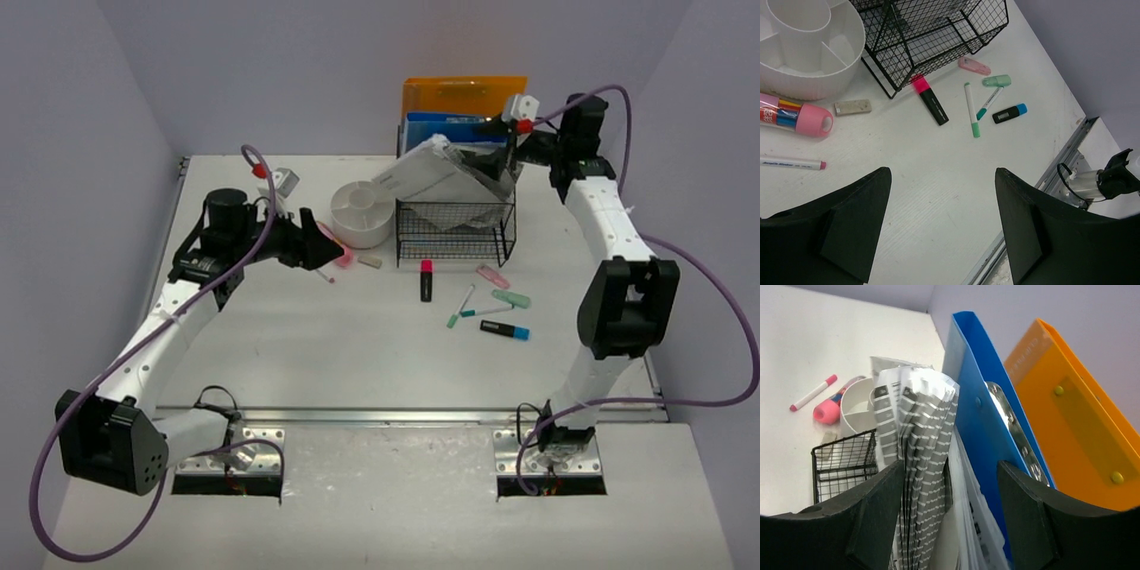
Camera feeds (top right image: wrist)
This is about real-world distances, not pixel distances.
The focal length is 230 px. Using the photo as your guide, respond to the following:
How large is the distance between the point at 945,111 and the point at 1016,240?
38.3cm

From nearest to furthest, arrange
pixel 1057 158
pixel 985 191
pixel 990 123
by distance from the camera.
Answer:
1. pixel 985 191
2. pixel 990 123
3. pixel 1057 158

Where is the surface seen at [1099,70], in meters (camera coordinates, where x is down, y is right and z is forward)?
(-0.223, 0.440, 0.680)

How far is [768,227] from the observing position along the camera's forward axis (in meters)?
0.05

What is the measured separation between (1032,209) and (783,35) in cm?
32.5

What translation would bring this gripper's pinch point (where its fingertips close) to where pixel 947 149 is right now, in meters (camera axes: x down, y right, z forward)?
(-0.010, -0.004, 0.297)

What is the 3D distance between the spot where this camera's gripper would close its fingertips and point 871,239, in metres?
0.06

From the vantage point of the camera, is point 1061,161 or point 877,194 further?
point 1061,161

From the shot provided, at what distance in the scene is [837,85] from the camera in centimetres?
31.8

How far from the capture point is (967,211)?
1.429ft

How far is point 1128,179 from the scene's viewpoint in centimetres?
45.9

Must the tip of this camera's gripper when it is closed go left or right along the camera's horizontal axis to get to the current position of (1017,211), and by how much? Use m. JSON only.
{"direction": "right", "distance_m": 0.034}

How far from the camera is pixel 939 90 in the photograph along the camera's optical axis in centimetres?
47.1

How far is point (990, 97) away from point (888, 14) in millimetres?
297

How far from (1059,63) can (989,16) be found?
0.953 ft

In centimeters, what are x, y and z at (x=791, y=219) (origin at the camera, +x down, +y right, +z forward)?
(2.1, -4.4, 6.3)

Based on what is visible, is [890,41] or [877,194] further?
[890,41]

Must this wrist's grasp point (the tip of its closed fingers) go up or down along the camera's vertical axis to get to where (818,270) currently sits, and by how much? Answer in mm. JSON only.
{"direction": "down", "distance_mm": 23}

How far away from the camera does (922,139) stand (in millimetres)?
426

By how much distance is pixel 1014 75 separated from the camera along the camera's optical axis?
1.973ft

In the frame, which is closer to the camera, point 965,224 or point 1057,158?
point 965,224

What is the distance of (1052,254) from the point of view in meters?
0.07

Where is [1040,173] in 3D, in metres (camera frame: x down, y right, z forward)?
(0.067, 0.216, 0.561)

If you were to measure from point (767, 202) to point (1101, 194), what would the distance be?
2.044 feet

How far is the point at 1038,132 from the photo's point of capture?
0.60 m

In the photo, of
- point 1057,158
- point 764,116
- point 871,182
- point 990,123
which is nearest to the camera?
point 871,182

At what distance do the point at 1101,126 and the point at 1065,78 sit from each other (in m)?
0.19
